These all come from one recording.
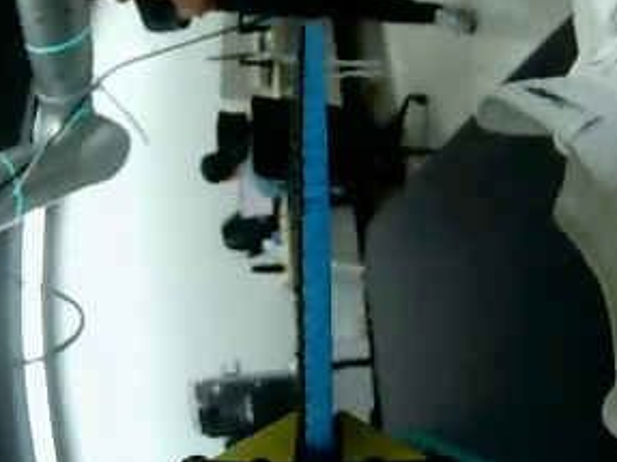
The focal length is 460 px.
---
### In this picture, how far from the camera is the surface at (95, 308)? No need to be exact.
3.0 meters

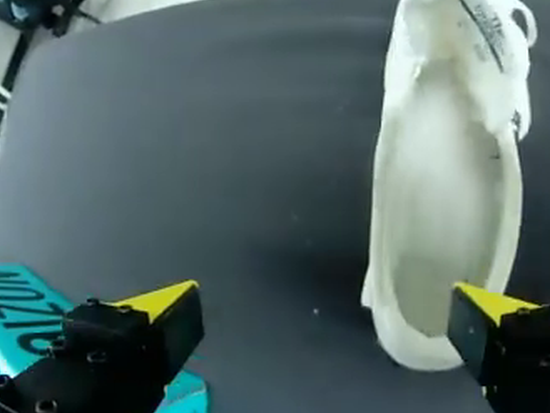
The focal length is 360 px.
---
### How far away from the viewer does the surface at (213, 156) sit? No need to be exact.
0.3 meters

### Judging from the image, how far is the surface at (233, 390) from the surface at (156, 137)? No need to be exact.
0.3 meters

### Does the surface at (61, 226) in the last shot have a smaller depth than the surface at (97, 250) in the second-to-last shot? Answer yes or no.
yes

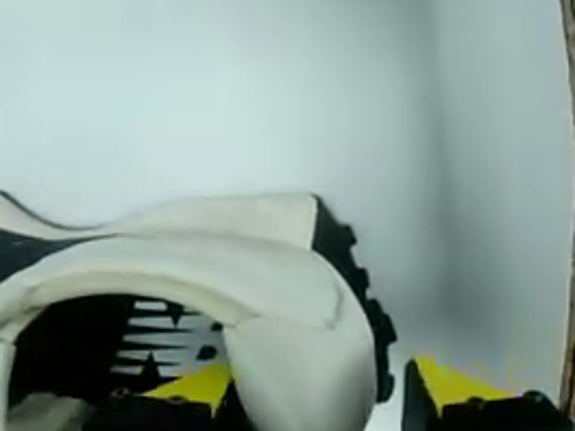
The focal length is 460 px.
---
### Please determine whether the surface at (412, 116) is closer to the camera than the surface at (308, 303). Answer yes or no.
no

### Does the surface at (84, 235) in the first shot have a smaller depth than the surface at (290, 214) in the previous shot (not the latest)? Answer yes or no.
no

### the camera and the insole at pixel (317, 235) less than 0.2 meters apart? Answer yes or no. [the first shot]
yes

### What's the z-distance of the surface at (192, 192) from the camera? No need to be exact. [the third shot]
0.2 meters

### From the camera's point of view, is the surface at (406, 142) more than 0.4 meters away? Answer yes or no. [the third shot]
no

